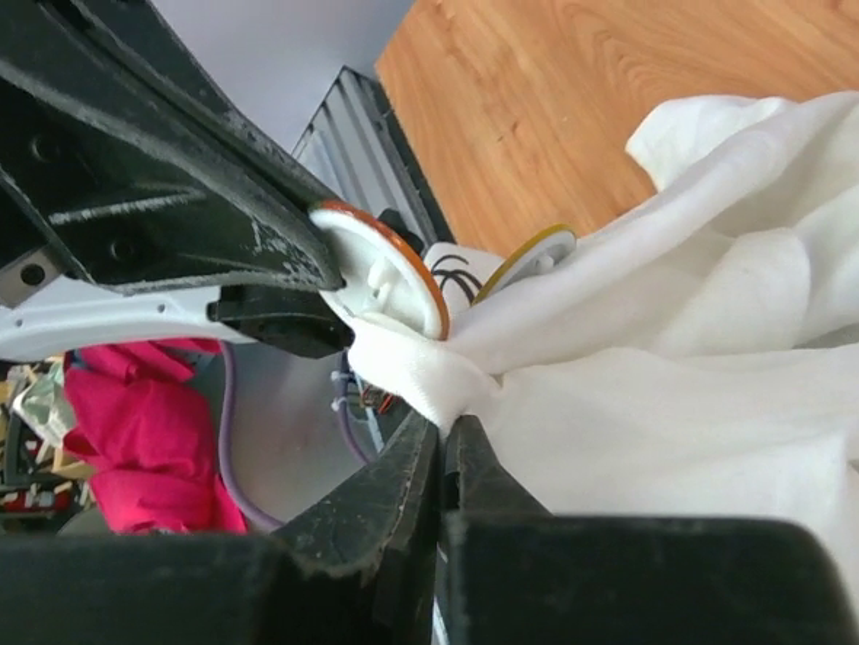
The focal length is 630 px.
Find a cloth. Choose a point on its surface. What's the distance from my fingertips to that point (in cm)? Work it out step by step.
Where the fingertips would meet: at (446, 421), depth ≈ 14.9 cm
Cloth: at (144, 436), depth ≈ 67.5 cm
Forward = object depth - fingertip depth = 67.5 - 14.9 = 52.6 cm
Right of the fingertips ≈ -34.9 cm
Down from the fingertips ≈ 8.0 cm
Total distance = √(forward² + right² + down²) = √(52.6² + (-34.9)² + 8.0²) = 63.6 cm
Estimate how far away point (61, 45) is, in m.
0.128
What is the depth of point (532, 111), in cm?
43.4
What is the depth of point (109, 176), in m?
0.155
